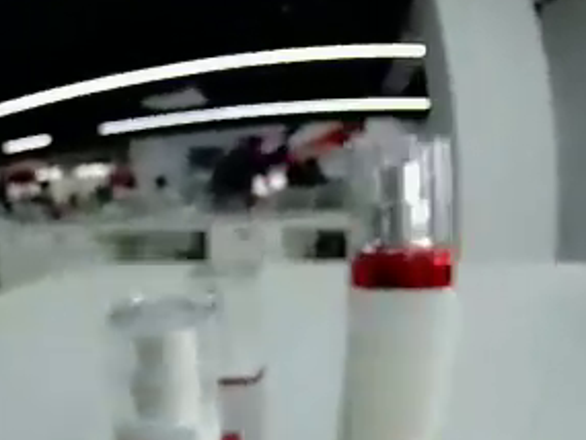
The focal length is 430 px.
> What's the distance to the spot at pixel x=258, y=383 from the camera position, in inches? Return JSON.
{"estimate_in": 6.4}
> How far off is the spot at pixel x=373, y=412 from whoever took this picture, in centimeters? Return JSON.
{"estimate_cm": 14.4}
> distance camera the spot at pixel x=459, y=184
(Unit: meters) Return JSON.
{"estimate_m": 2.458}
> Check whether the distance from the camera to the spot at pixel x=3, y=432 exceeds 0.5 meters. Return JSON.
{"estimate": false}
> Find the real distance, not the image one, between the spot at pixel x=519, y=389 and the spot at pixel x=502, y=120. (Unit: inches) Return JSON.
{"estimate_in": 96.1}
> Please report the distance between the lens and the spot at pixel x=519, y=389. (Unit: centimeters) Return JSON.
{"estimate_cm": 31.5}
